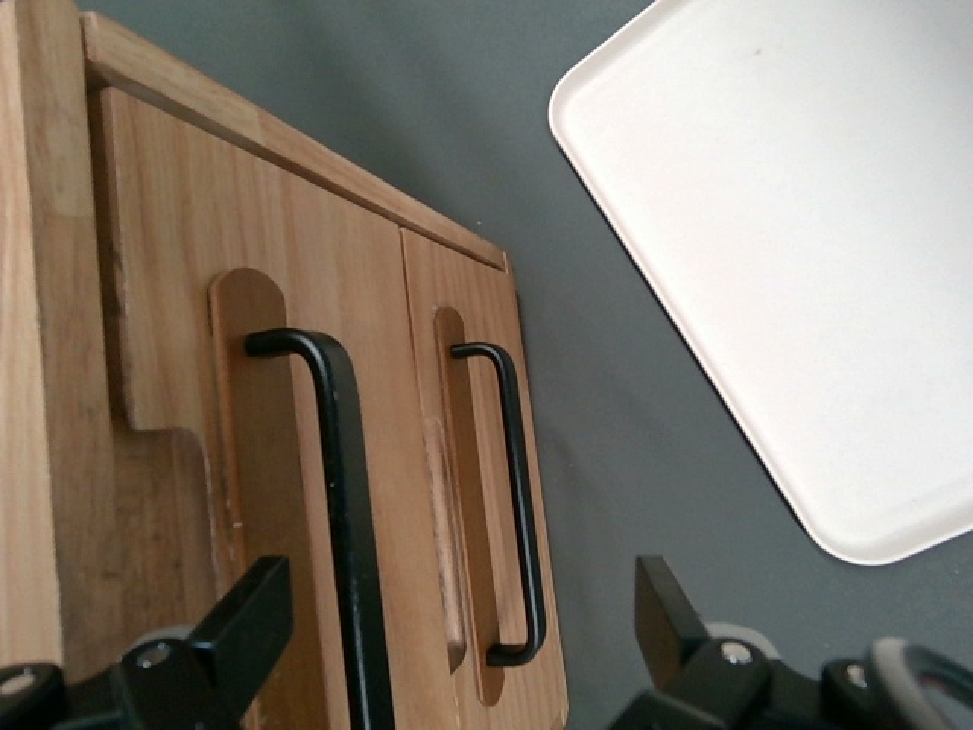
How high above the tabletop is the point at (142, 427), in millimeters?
316 millimeters

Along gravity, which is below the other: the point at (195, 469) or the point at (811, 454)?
the point at (811, 454)

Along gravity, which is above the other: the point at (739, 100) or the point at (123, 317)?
the point at (123, 317)

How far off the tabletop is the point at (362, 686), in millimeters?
281 millimeters

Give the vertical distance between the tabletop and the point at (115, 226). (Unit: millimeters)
316 millimeters

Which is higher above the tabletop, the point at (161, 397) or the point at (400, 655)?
the point at (161, 397)

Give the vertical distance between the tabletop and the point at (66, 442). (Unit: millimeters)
334 millimeters

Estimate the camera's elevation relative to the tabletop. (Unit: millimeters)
419 millimeters

